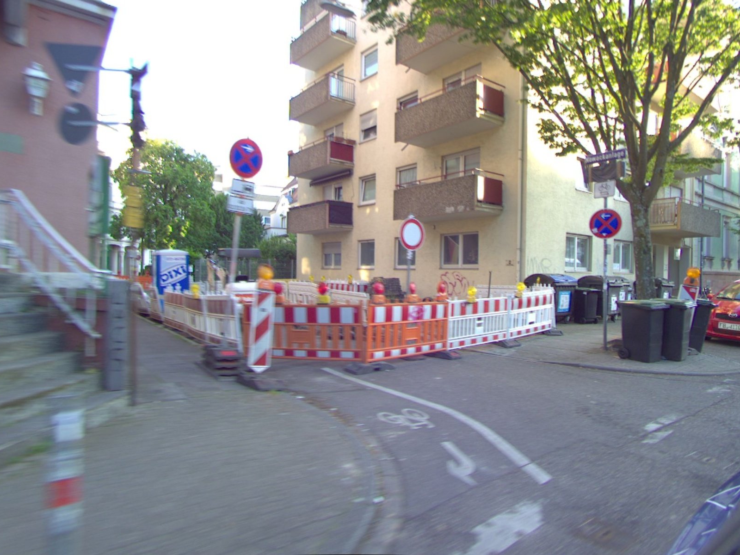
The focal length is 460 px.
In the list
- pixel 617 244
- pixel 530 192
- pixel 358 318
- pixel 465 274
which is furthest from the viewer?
pixel 617 244

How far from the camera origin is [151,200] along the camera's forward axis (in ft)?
151

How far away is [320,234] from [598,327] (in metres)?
14.2

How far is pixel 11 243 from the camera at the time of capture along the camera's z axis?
15.8 feet

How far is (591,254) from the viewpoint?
16980 mm

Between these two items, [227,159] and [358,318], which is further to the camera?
[358,318]

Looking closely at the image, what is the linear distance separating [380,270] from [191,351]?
12.3m

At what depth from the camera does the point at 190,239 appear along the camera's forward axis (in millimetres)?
44171

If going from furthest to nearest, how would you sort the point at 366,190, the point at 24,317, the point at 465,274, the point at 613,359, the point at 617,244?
the point at 366,190
the point at 617,244
the point at 465,274
the point at 613,359
the point at 24,317

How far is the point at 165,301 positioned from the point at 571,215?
13304 mm

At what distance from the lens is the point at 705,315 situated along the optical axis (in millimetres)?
9357

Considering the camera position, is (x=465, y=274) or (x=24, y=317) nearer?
(x=24, y=317)

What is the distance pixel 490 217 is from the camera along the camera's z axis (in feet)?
50.3

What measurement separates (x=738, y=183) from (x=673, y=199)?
1410 centimetres

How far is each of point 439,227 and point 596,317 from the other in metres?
5.91

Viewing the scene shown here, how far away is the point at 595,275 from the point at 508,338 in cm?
610

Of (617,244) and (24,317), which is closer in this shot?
(24,317)

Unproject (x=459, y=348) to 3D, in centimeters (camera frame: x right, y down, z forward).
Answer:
(188, 144, 984)

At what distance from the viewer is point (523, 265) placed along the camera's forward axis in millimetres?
14337

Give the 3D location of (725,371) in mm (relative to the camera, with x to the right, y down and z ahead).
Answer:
(5830, 1481, 7782)

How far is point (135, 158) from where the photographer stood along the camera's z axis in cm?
459

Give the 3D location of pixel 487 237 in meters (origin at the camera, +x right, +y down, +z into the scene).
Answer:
(3.87, -1.27, 15.37)

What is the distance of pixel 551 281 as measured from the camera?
1202 cm
